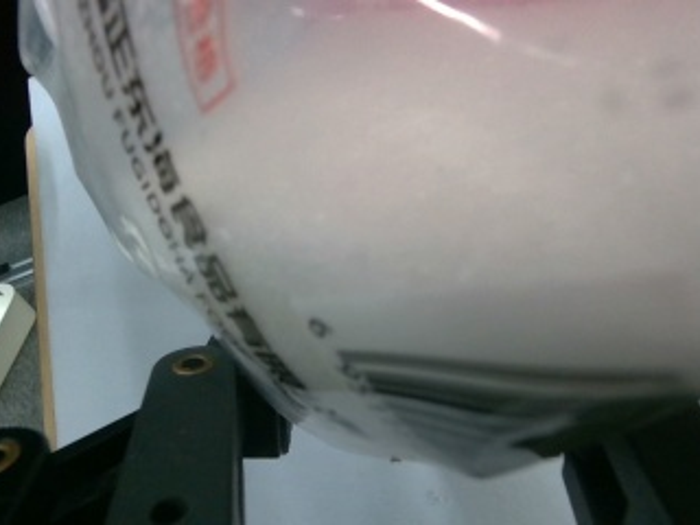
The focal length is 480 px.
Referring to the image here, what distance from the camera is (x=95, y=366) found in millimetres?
167

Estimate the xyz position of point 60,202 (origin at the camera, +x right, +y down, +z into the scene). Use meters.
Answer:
(-0.140, -0.029, 0.225)

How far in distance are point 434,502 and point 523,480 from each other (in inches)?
0.99

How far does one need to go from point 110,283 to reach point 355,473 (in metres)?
0.125

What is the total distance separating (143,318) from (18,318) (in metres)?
1.008

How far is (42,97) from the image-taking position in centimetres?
28.8

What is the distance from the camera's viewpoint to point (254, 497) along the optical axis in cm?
13.4

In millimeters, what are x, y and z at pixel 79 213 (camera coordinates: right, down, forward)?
(-126, -23, 219)

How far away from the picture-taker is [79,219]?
216 millimetres

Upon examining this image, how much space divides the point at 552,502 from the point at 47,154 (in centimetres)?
27.7

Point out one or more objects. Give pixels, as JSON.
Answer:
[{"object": "bulging pouch", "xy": [451, 197]}]

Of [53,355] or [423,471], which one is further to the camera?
[53,355]

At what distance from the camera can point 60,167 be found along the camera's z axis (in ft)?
0.793

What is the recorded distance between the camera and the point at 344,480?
0.441 feet

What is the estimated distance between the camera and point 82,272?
196 millimetres

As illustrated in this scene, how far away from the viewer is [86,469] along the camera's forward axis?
67 mm

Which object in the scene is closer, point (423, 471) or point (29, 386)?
point (423, 471)
